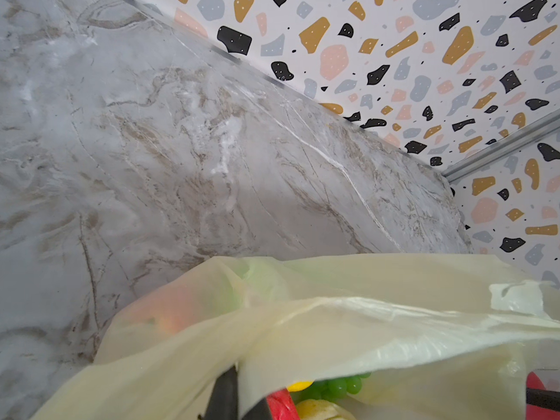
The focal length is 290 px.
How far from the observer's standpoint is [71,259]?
20.5 cm

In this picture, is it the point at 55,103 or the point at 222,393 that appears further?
the point at 55,103

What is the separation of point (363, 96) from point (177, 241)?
0.477 metres

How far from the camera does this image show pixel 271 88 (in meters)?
0.471

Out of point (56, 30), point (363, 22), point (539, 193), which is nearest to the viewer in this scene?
point (56, 30)

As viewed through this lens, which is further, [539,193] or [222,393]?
[539,193]

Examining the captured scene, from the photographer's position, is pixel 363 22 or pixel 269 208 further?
pixel 363 22

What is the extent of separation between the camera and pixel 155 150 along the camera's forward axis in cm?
28.9

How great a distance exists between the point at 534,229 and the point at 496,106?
26.0cm

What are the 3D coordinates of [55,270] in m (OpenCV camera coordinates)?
(-0.168, 0.042, 0.196)

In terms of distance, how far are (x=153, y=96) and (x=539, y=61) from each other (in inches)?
26.13

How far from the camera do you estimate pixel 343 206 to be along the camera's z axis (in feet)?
1.536

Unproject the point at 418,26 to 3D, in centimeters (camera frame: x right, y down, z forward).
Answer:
(21.2, -27.0, 49.3)

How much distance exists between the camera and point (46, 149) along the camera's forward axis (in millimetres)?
221

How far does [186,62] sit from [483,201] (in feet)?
2.474

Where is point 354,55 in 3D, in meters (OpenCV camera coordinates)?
(0.122, -0.245, 0.517)

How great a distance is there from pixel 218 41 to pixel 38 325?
16.69 inches

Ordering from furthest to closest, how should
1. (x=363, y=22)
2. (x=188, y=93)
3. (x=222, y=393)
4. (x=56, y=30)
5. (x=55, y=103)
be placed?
(x=363, y=22)
(x=188, y=93)
(x=56, y=30)
(x=55, y=103)
(x=222, y=393)

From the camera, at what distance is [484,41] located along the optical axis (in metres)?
0.533

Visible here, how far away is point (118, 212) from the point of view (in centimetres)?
24.1

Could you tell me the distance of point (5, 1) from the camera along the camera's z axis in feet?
0.804

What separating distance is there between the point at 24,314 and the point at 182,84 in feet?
0.917

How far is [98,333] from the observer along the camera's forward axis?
200 mm
